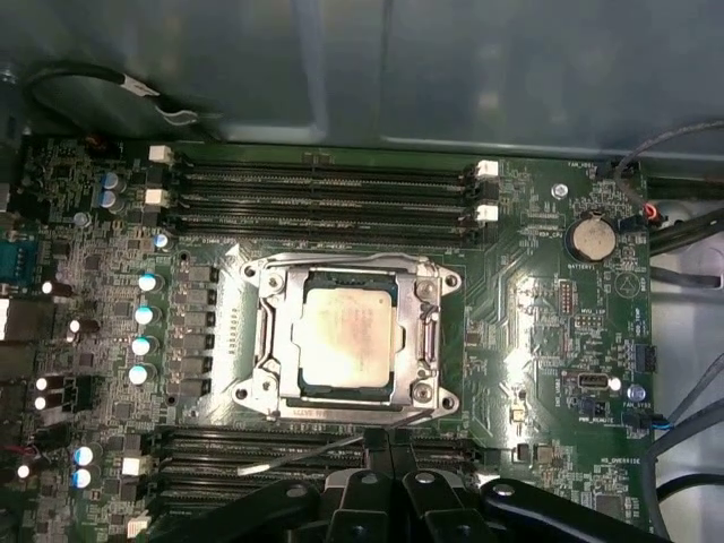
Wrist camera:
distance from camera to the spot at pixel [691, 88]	16 centimetres.
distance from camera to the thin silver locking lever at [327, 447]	20 centimetres.
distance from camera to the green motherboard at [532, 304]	21 centimetres.
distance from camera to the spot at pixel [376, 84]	17 centimetres.
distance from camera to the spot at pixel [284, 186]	21 centimetres.
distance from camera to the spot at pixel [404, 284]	20 centimetres.
